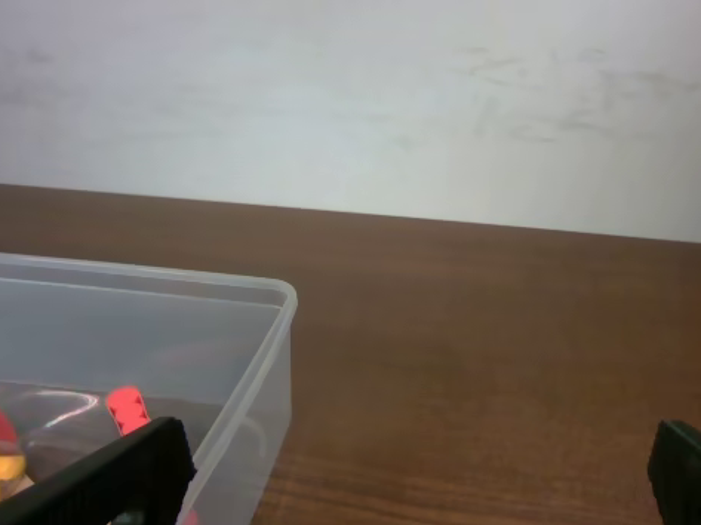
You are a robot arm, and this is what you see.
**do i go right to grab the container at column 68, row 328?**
No

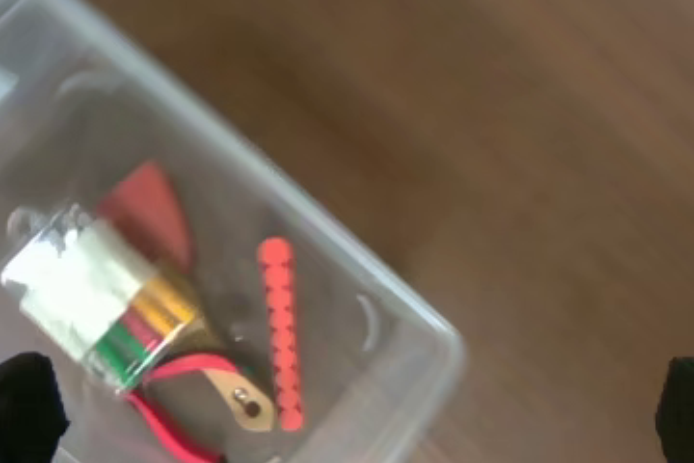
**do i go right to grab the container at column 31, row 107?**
No

